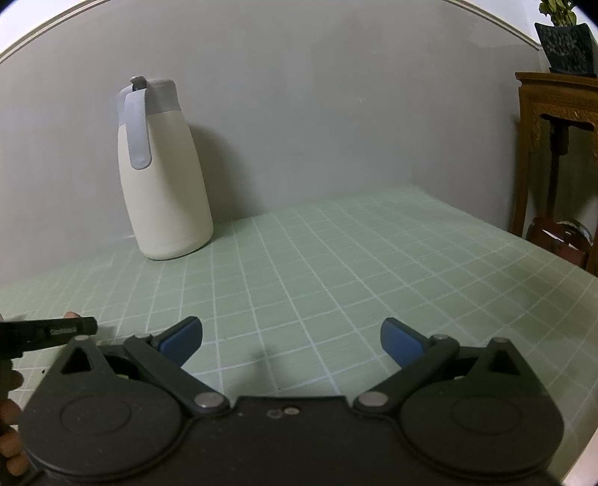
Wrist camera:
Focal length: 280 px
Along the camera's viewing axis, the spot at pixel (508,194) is 27.1 in out.
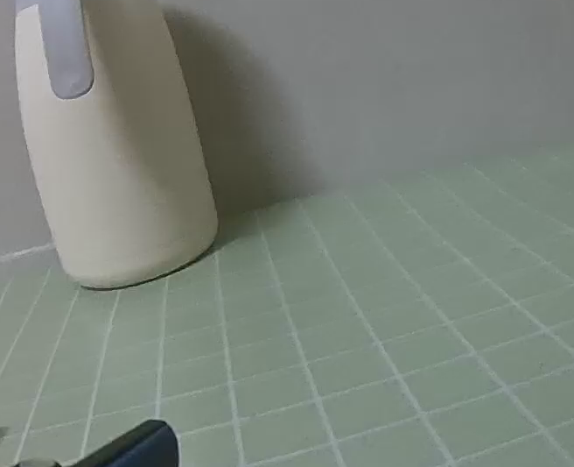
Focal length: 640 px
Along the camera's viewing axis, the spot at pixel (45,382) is 13.8 in out.
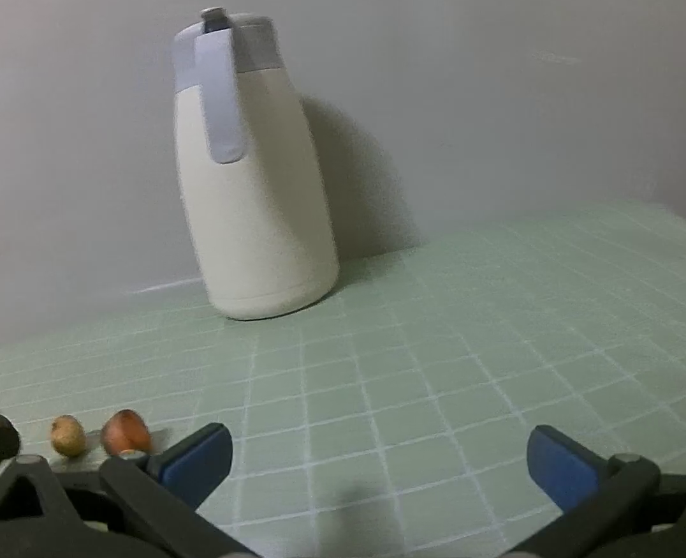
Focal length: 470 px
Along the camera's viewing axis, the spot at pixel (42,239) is 20.0 in out.
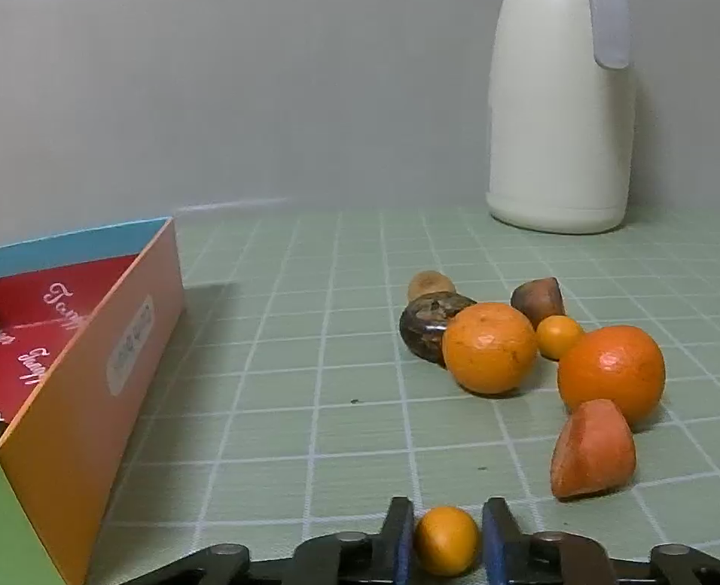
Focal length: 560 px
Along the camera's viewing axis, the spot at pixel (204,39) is 20.7 in out.
